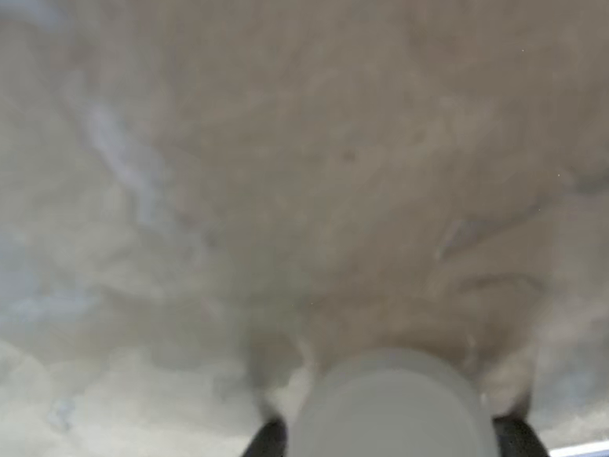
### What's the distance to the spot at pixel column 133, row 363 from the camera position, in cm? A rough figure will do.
about 8 cm

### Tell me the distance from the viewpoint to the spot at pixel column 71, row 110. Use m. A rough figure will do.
about 0.05 m

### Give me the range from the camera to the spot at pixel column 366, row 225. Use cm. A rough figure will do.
about 5 cm

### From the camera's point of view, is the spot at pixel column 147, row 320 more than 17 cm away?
no

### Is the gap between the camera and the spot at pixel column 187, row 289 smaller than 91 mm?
yes

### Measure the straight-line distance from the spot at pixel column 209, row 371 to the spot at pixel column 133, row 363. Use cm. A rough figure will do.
about 1 cm

